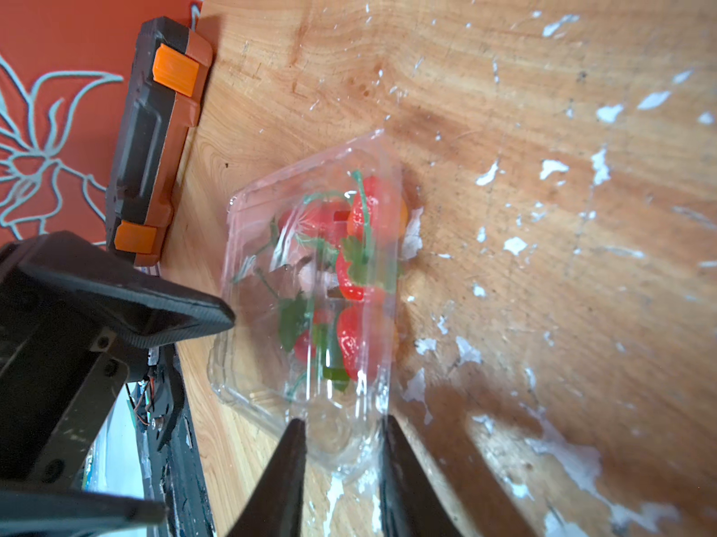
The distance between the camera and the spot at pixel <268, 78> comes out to 23.1 centimeters.
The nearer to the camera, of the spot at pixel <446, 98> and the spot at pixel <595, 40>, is the spot at pixel <595, 40>.
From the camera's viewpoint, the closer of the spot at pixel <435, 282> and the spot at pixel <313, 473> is the spot at pixel <435, 282>.
